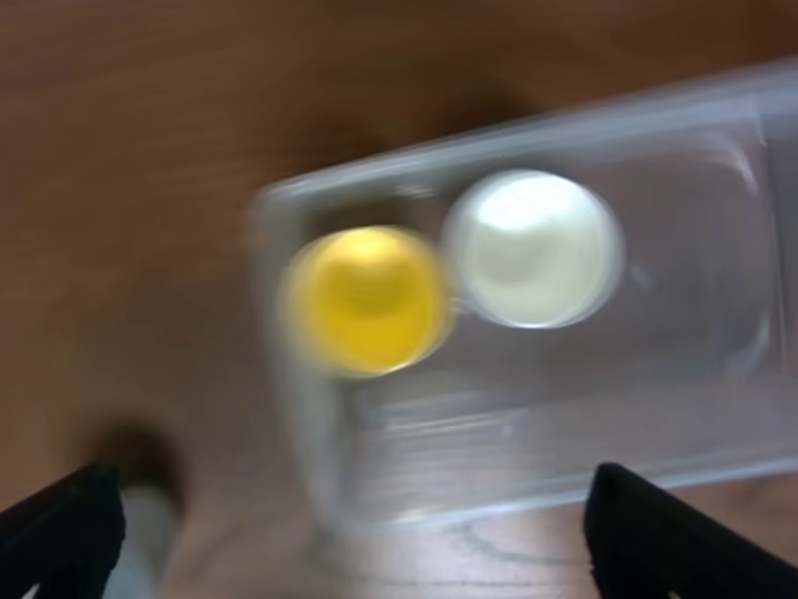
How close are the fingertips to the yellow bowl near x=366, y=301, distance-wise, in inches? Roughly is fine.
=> roughly 8 inches
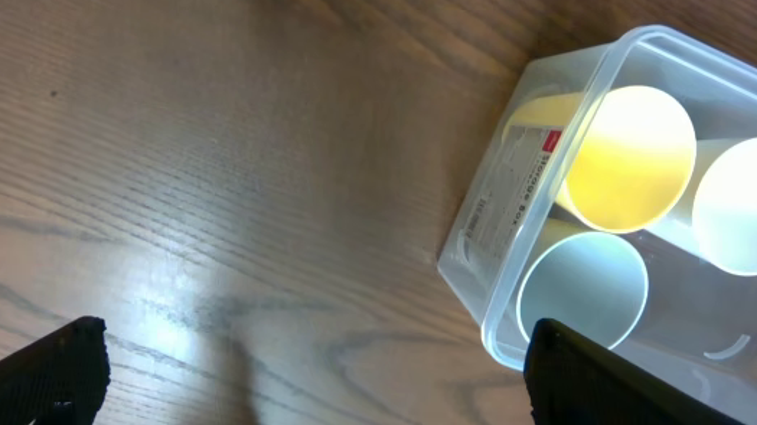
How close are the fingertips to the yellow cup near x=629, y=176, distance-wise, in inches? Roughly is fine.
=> roughly 10 inches
